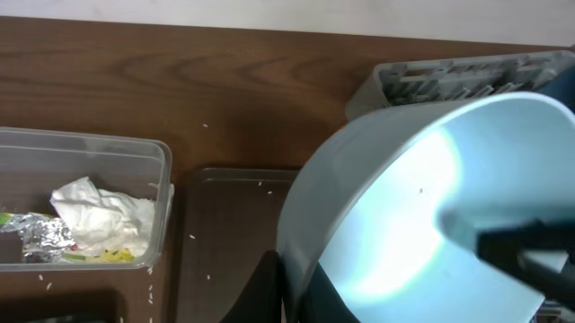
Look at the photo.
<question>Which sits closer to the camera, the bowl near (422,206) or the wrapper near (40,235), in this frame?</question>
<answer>the bowl</answer>
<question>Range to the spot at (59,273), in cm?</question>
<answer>32.7 cm</answer>
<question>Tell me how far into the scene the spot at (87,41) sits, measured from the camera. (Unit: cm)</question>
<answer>45.9 cm</answer>
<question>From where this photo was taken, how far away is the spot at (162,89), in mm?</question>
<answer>455 mm</answer>
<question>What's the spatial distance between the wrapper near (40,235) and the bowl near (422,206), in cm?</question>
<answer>39.3 cm</answer>
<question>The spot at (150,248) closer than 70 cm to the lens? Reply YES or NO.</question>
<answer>YES</answer>
